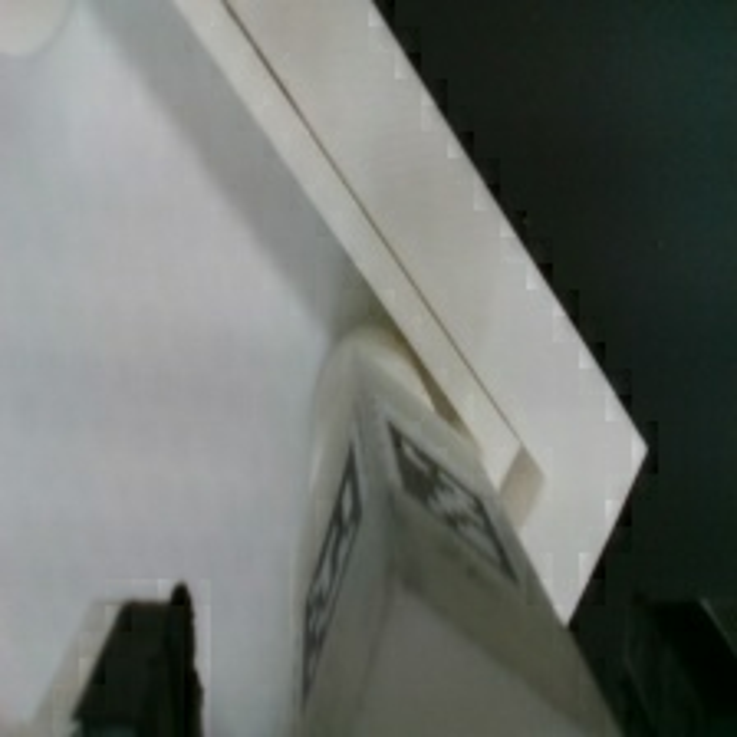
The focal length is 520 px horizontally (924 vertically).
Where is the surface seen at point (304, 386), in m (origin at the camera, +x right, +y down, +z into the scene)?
(-0.020, 0.004, 0.148)

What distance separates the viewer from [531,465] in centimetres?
13.1

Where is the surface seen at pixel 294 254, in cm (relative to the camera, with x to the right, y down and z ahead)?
(-2.2, -1.7, 14.4)

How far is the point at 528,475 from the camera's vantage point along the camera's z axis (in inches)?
5.17

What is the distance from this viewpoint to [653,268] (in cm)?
15.9

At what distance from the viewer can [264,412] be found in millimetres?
148

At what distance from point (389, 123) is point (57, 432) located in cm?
10.2

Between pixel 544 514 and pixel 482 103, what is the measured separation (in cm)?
6.6

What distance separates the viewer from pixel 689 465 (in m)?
0.168

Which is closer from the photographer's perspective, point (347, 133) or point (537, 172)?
point (347, 133)

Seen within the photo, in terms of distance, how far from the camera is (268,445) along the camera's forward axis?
0.489 feet

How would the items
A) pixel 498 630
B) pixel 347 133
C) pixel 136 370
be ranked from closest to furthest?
pixel 498 630 → pixel 347 133 → pixel 136 370

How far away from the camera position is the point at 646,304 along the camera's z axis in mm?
160

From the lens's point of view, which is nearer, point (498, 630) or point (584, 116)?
point (498, 630)

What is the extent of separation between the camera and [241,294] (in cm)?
14.3

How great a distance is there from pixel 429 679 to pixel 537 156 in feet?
0.368

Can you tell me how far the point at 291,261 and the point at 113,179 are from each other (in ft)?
0.154

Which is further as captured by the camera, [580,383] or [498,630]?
[580,383]

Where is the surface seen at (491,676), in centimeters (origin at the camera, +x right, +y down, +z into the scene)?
(1.4, 2.1, 6.2)

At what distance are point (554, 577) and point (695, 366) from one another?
0.069 metres

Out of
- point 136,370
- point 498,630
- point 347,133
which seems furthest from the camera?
point 136,370

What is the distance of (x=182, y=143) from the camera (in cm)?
13.7
